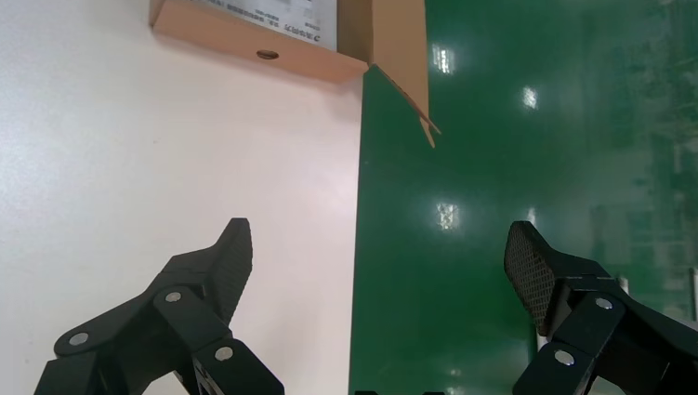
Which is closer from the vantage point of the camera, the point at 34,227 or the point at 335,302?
the point at 34,227

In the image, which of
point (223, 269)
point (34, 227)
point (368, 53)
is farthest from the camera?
point (368, 53)

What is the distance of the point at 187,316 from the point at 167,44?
275 millimetres

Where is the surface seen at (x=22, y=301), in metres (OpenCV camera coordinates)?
(-0.202, 0.064, 0.250)

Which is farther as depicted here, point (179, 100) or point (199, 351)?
point (179, 100)

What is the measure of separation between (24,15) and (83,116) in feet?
0.230

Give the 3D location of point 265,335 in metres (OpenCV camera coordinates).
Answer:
(-0.066, 0.110, 0.320)

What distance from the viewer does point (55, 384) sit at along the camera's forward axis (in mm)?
74

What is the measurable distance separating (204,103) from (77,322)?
0.175 meters

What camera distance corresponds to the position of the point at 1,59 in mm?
257

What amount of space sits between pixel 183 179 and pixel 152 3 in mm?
130

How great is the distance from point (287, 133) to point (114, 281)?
0.558ft

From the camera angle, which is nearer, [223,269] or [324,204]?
[223,269]

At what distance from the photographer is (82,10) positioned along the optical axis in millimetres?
281

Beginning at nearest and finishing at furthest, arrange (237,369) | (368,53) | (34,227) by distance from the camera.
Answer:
1. (237,369)
2. (34,227)
3. (368,53)

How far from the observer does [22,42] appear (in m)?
0.263

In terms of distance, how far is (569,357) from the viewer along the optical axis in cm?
7.9

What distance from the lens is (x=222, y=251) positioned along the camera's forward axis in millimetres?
122

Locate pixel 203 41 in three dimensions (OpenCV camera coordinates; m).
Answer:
(-0.111, -0.118, 0.311)

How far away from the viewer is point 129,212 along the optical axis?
28.3cm

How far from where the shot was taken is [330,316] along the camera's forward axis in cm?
35.0

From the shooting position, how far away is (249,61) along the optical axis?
33.5 centimetres

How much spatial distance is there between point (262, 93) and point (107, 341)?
0.279 m
